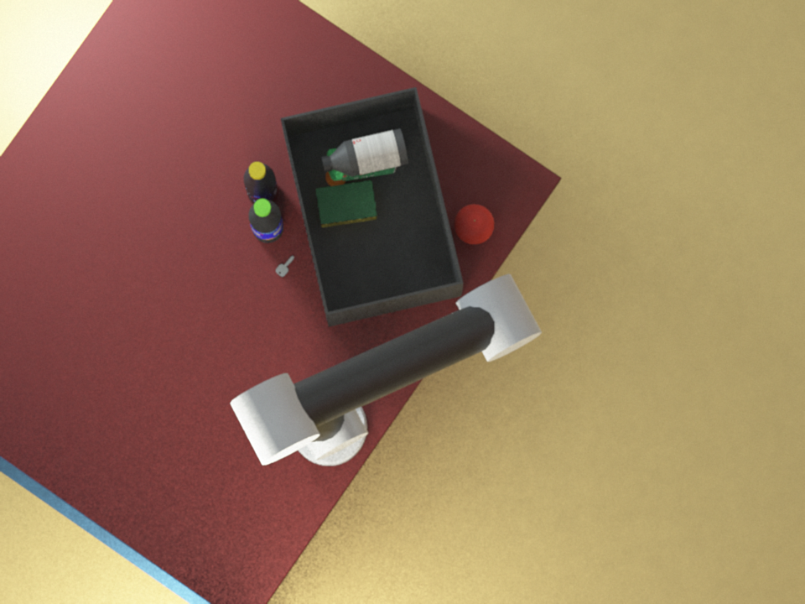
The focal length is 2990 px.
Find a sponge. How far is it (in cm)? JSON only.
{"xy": [346, 204], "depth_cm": 568.2}
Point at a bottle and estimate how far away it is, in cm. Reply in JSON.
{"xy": [261, 183], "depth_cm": 555.1}
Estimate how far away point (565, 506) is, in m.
6.258
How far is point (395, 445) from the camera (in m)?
6.276
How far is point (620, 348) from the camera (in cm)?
630.4
